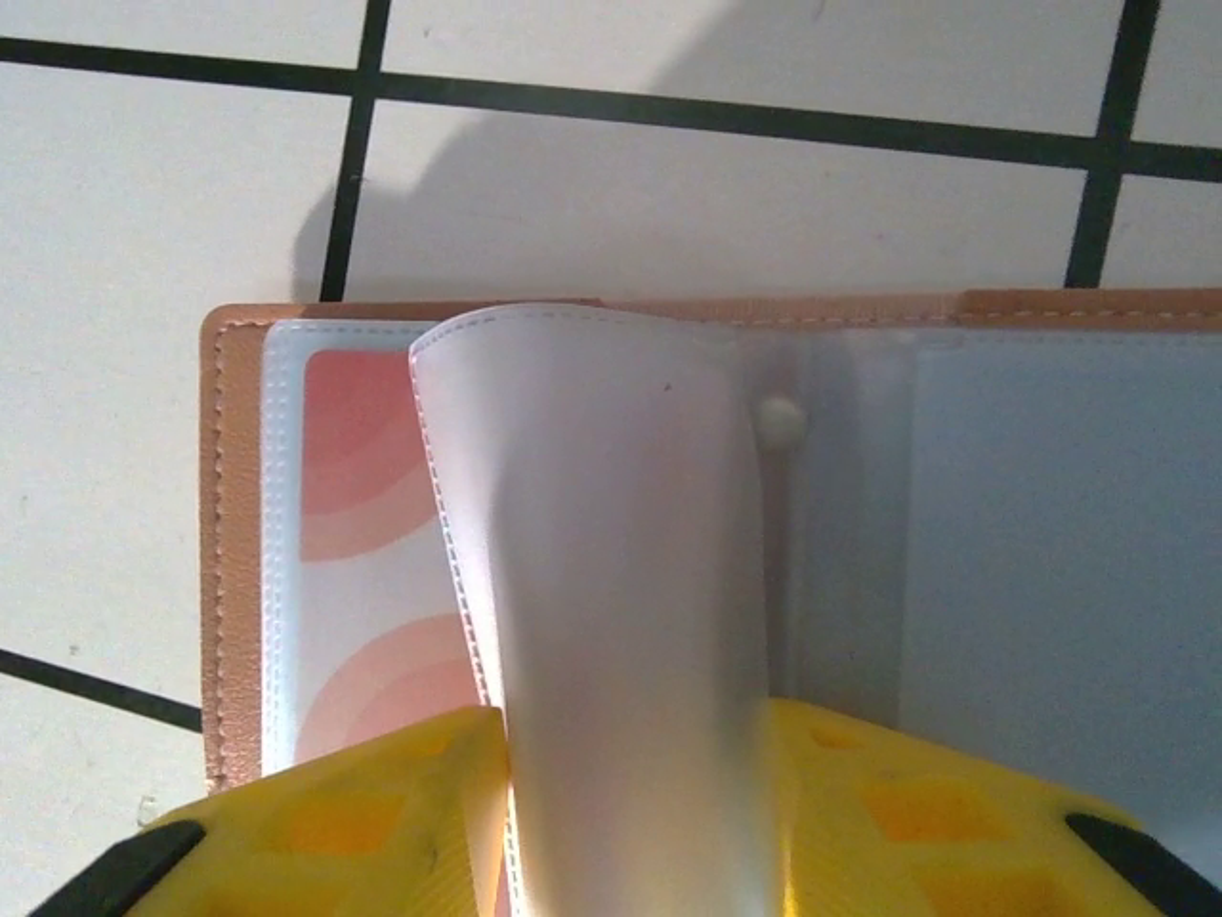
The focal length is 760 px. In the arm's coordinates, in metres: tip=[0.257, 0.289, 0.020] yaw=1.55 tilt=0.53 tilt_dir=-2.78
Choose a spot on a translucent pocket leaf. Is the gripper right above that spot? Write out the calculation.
Translucent pocket leaf: at (590, 533)
Spot straight below the gripper: (627, 744)
Error right in the image ≈ -0.002 m
Error up in the image ≈ 0.027 m
Image right, in the arm's axes = (cos(yaw), sin(yaw)) = (cos(1.55), sin(1.55)) = (0.021, 1.000)
Image up, in the arm's axes = (-sin(yaw), cos(yaw)) = (-1.000, 0.021)
Move = error right × image right + error up × image up = -0.002 × (0.021, 1.000) + 0.027 × (-1.000, 0.021) = (-0.027, -0.001) m
New position = tip + move = (0.257, 0.289) + (-0.027, -0.001) = (0.230, 0.288) m
Distance to move = √((-0.027)² + (-0.001)²) = 0.027 m
Lined up (within 0.02 m)? 0.027 ≥ 0.02, so no
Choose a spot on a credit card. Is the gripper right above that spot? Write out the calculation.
Credit card: at (352, 572)
Spot straight below the gripper: (627, 744)
Error right in the image ≈ -0.041 m
Error up in the image ≈ 0.020 m
Image right, in the arm's axes = (cos(yaw), sin(yaw)) = (cos(1.55), sin(1.55)) = (0.021, 1.000)
Image up, in the arm's axes = (-sin(yaw), cos(yaw)) = (-1.000, 0.021)
Move = error right × image right + error up × image up = -0.041 × (0.021, 1.000) + 0.020 × (-1.000, 0.021) = (-0.021, -0.041) m
New position = tip + move = (0.257, 0.289) + (-0.021, -0.041) = (0.236, 0.248) m
Distance to move = √((-0.021)² + (-0.041)²) = 0.046 m
Lined up (within 0.02 m)? 0.046 ≥ 0.02, so no
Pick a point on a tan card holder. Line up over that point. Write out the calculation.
Tan card holder: at (228, 554)
Spot straight below the gripper: (627, 744)
Error right in the image ≈ -0.063 m
Error up in the image ≈ 0.023 m
Image right, in the arm's axes = (cos(yaw), sin(yaw)) = (cos(1.55), sin(1.55)) = (0.021, 1.000)
Image up, in the arm's axes = (-sin(yaw), cos(yaw)) = (-1.000, 0.021)
Move = error right × image right + error up × image up = -0.063 × (0.021, 1.000) + 0.023 × (-1.000, 0.021) = (-0.024, -0.063) m
New position = tip + move = (0.257, 0.289) + (-0.024, -0.063) = (0.233, 0.226) m
Distance to move = √((-0.024)² + (-0.063)²) = 0.067 m
Already lined up (within 0.02 m)? 0.067 ≥ 0.02, so no
